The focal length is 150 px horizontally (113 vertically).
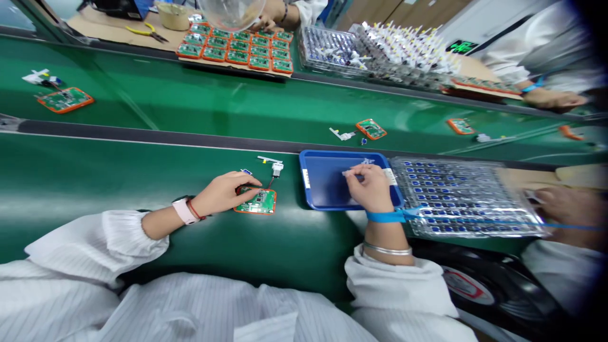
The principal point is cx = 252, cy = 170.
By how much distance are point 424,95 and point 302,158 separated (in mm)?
691

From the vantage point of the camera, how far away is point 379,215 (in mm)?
244

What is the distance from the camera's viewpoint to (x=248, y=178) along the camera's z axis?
0.846 feet

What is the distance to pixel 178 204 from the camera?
214 millimetres

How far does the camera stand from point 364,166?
304 millimetres

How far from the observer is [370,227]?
0.851ft

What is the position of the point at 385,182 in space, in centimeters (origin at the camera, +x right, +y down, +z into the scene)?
(22.7, 2.7, 25.3)

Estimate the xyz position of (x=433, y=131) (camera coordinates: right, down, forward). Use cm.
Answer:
(154.4, -44.1, 125.7)

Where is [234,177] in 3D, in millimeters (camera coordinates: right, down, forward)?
(-29, 16, 246)

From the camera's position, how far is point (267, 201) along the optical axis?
28.4cm

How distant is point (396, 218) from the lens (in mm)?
236

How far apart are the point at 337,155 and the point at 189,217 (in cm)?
34.4

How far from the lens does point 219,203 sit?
0.754 feet

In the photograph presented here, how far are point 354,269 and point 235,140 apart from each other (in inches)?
14.44

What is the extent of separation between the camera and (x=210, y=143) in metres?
0.308

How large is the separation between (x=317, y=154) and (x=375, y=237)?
0.741 ft
